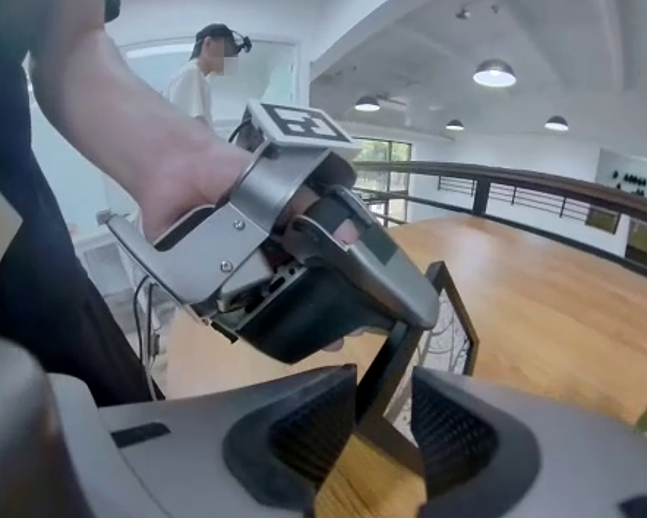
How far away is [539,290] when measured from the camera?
0.286 metres

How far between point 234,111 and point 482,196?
11.975ft

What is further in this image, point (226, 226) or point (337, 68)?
point (337, 68)

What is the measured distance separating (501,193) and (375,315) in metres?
6.485

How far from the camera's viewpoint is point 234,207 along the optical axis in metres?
0.110

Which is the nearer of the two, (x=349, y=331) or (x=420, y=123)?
(x=349, y=331)

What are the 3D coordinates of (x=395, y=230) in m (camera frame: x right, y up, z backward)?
(0.218, 0.089, -0.643)

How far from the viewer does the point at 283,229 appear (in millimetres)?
126

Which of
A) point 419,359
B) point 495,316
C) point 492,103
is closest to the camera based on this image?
point 419,359

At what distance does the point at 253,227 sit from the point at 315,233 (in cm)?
3.1

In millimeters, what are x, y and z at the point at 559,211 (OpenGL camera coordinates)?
(5393, 1172, -3212)

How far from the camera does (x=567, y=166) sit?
9.074 feet

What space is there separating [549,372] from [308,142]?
0.334m

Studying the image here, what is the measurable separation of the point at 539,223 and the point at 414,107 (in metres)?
4.114

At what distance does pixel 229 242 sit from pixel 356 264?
63 millimetres

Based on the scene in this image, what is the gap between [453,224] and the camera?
0.670 meters

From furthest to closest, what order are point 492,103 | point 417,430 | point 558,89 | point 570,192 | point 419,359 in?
1. point 492,103
2. point 558,89
3. point 570,192
4. point 419,359
5. point 417,430

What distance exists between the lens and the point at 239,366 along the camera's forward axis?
0.841 feet

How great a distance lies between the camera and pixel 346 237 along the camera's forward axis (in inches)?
4.77

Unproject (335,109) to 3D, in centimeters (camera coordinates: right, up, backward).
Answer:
(12.7, 327.4, -434.2)

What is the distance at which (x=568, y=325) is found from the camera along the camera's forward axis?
19.7 cm

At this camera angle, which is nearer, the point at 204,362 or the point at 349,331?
the point at 349,331

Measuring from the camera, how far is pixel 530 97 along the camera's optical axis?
2.589 m
